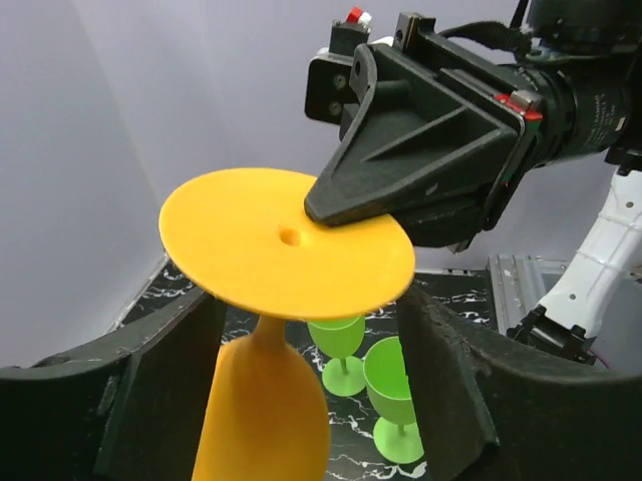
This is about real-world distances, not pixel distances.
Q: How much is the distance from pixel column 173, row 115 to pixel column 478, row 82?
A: ~27.9 inches
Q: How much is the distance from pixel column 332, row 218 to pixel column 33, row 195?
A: ~27.5 inches
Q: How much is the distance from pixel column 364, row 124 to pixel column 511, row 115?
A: ~2.1 inches
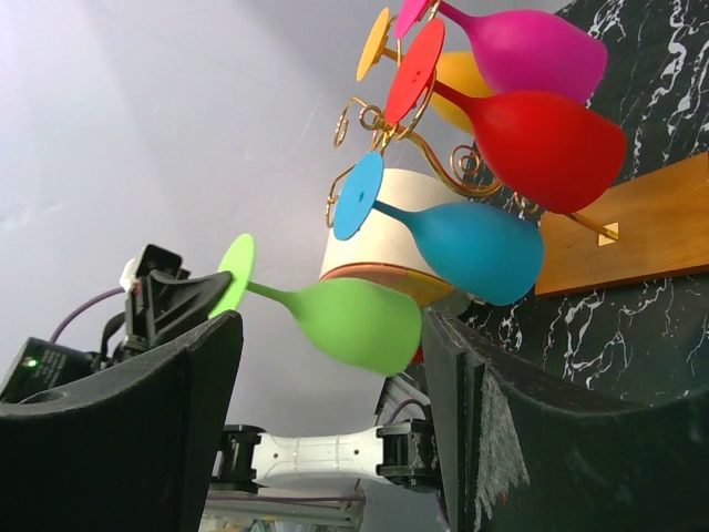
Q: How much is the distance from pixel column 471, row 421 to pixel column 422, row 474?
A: ~19.2 inches
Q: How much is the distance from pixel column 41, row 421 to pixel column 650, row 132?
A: ~24.8 inches
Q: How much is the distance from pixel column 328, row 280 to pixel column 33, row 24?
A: ~25.5 inches
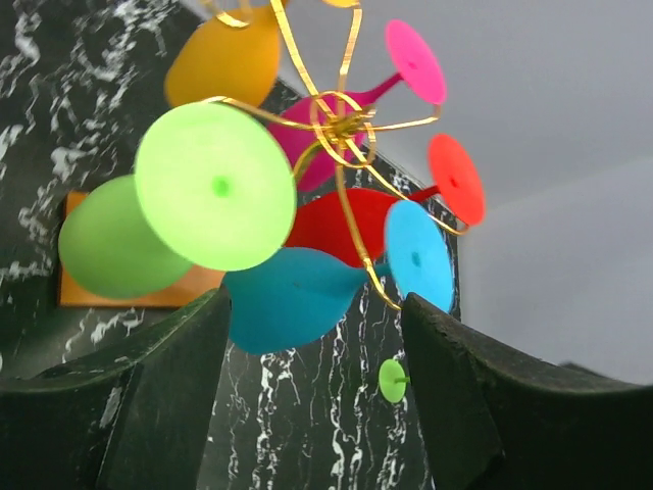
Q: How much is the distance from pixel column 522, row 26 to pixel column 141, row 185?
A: ~27.8 inches
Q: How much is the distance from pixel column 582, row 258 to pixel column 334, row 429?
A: ~24.9 inches
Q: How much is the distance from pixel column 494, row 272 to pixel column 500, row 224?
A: ~5.3 inches
